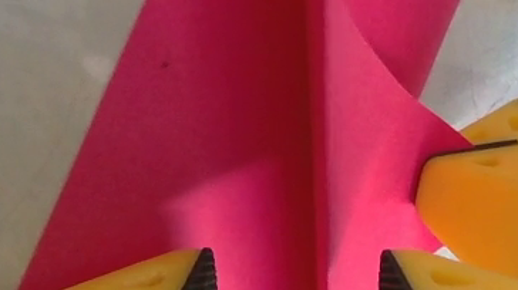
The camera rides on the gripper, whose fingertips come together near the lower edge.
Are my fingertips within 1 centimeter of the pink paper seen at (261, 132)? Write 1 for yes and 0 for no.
0

